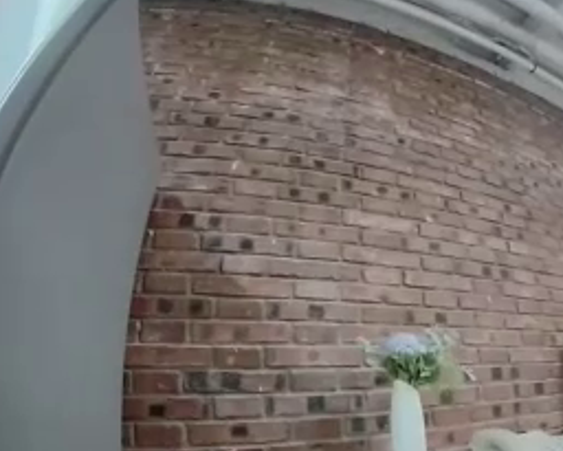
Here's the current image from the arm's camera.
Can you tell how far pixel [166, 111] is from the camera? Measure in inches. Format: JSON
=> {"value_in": 44.5}
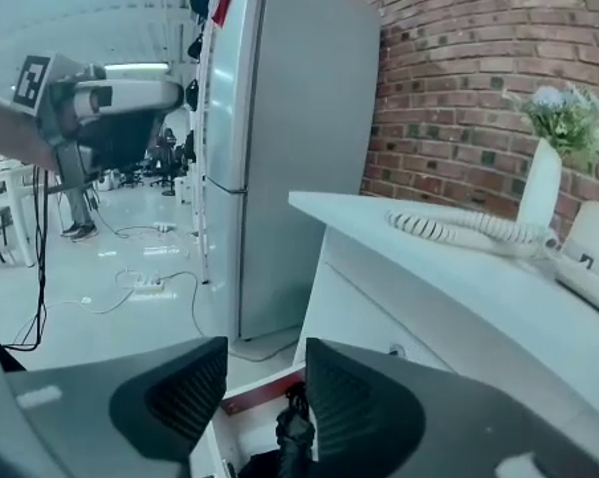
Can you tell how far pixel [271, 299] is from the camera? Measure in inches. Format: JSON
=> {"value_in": 30.6}
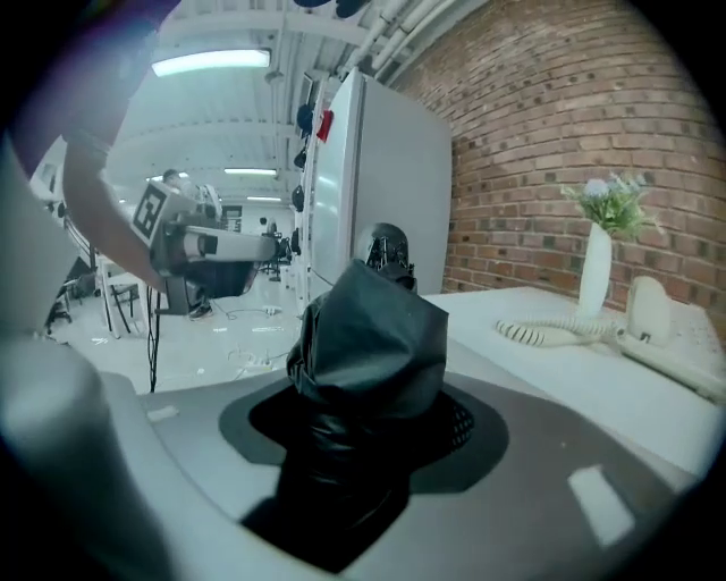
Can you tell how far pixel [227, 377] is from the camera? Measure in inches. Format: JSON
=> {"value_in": 32.9}
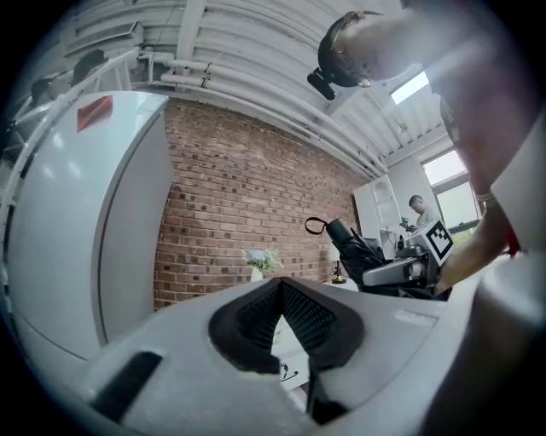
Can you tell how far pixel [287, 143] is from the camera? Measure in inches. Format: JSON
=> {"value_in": 54.4}
